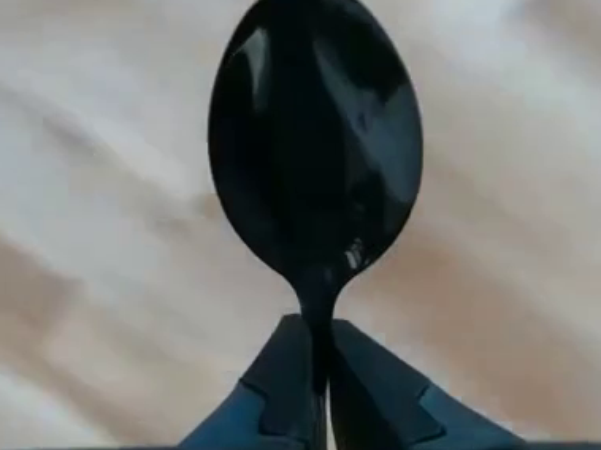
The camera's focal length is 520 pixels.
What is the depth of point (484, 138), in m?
0.14
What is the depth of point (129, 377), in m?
0.17
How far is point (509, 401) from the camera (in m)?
0.16
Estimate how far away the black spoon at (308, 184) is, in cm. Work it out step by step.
Real size ≈ 4.0 cm
Endpoints: (231, 224), (420, 127)
Size in pixels = √((420 − 231)² + (224 − 127)²) = 212 px
Depth = focal length × real size / size in pixels = 520 × 4.0 / 212 = 9.8 cm
